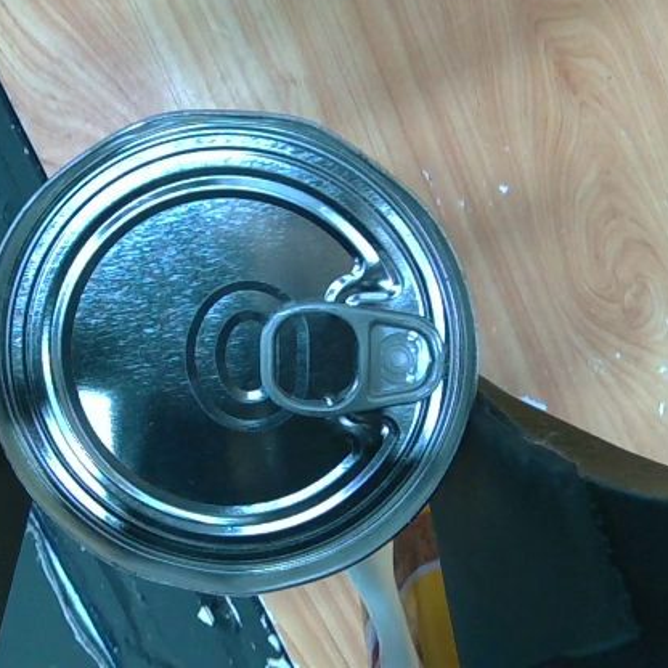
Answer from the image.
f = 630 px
**Question:** Tell me the width of the silver-topped blue-labelled can in the real world. Use a full sentence.
**Answer:** The silver-topped blue-labelled can has a width of 8.5 cm.

